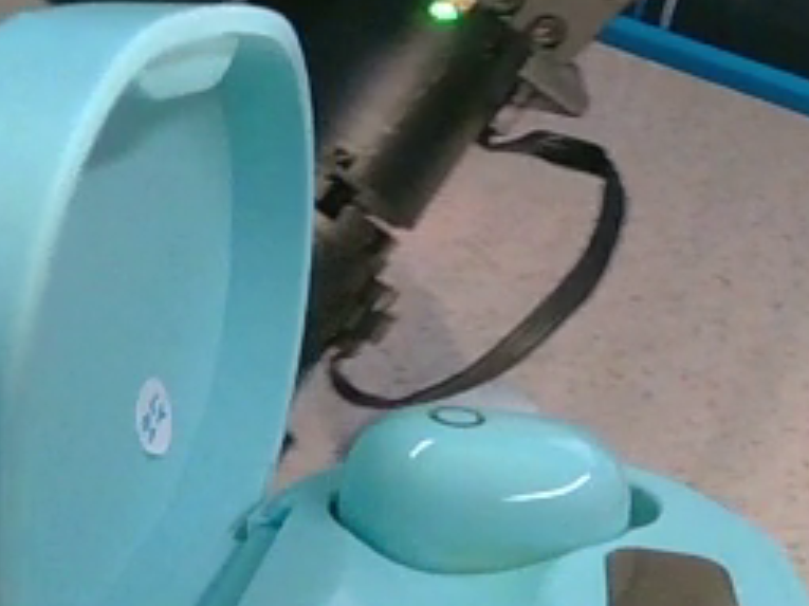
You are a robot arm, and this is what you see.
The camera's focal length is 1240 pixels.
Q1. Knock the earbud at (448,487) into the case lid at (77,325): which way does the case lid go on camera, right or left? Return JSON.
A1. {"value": "left"}

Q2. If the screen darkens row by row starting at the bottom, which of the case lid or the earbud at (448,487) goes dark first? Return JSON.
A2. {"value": "the earbud"}

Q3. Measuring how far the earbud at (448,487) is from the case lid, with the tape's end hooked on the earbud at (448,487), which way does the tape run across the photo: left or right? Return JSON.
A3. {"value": "left"}

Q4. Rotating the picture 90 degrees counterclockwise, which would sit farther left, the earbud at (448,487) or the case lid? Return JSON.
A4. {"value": "the case lid"}

